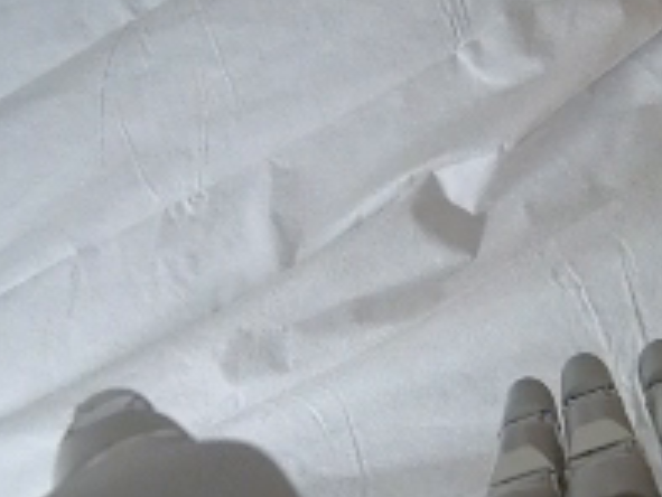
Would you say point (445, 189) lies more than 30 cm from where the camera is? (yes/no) yes
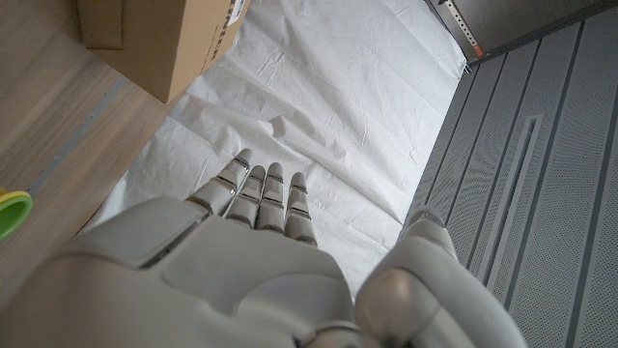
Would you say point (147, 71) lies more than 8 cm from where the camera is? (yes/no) yes
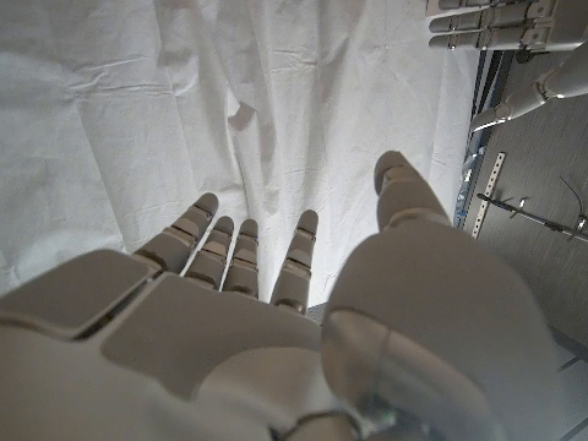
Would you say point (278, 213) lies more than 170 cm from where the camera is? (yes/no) no
